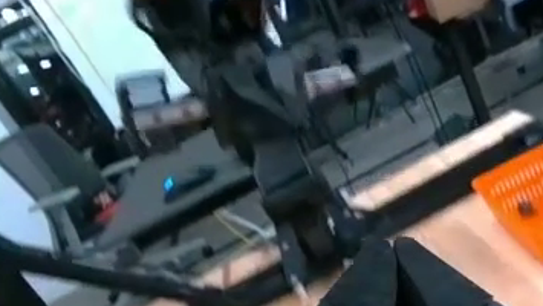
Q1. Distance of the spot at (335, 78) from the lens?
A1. Its depth is about 41.0 cm.

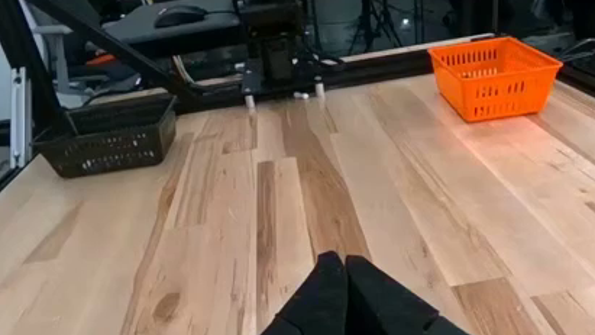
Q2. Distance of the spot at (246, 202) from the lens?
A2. Its depth is about 45.7 cm.

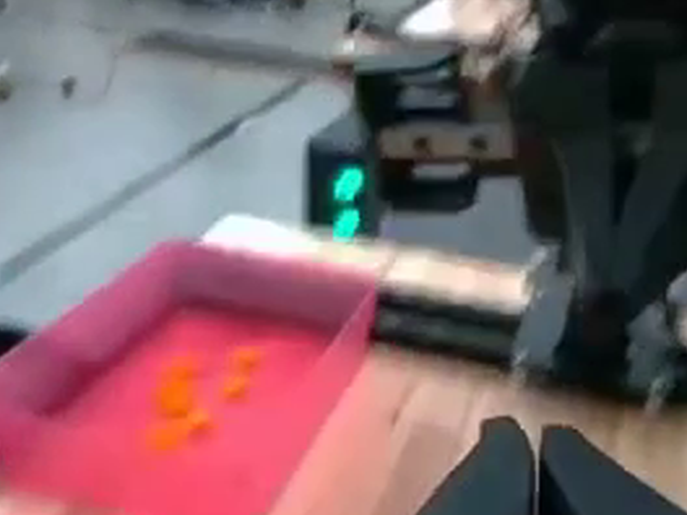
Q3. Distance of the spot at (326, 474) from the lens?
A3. Its depth is about 55.9 cm.

